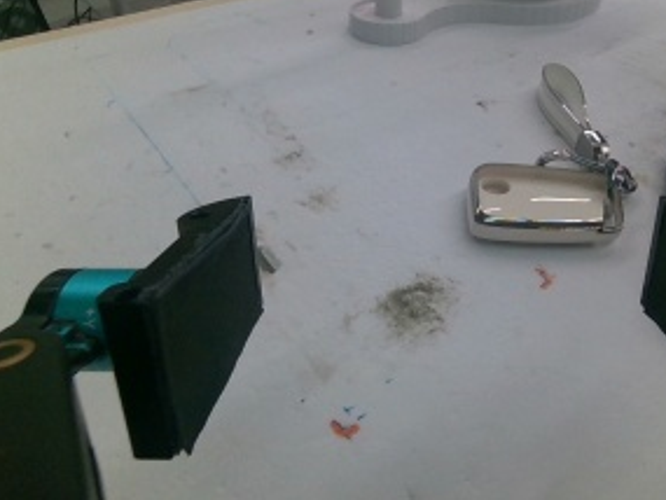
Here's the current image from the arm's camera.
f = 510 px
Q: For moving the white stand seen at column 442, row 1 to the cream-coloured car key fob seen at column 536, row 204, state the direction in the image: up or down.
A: down
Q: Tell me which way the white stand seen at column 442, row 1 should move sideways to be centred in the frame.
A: left
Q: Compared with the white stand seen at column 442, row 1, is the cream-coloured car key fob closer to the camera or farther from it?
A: closer
